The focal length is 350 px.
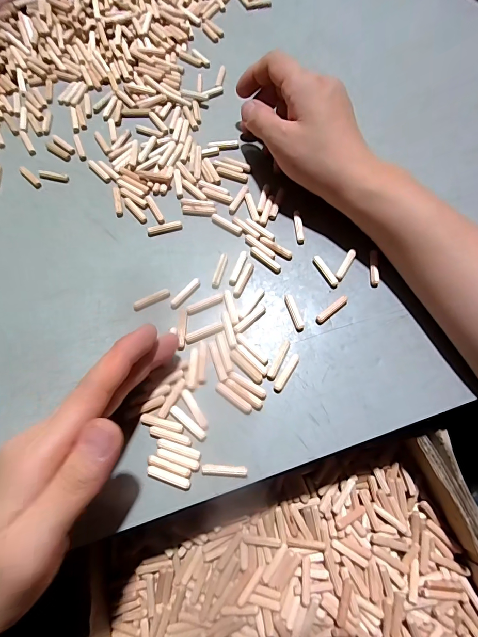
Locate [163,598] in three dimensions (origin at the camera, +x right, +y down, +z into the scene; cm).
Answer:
(-6.0, 22.2, 27.6)

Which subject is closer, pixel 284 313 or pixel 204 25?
pixel 284 313

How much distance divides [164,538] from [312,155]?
319 millimetres

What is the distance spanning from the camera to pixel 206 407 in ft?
0.788

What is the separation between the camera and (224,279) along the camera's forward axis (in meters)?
0.273

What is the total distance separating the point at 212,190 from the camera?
304mm

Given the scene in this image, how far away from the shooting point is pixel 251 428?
0.236 metres

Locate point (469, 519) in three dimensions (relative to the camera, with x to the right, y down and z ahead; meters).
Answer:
(0.163, 0.141, 0.245)

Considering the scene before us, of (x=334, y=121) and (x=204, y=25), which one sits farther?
(x=204, y=25)

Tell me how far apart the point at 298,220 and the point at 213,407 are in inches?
6.51

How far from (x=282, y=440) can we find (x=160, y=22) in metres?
0.439

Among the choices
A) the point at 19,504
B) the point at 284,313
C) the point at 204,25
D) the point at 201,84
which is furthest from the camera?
the point at 204,25

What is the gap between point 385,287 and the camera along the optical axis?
26.9 centimetres

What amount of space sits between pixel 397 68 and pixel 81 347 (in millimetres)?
410

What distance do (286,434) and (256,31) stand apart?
42.6cm

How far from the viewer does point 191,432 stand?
0.233 m

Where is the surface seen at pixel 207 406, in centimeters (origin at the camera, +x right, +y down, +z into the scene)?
(-2.2, 6.1, 24.0)

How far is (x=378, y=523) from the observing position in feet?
0.903

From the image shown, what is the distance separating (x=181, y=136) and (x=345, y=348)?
0.246 metres

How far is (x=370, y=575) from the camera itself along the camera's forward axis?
10.28 inches

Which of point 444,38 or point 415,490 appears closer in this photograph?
point 415,490

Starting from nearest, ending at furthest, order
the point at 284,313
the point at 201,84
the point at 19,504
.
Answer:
the point at 19,504 → the point at 284,313 → the point at 201,84

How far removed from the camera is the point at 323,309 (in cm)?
26.5
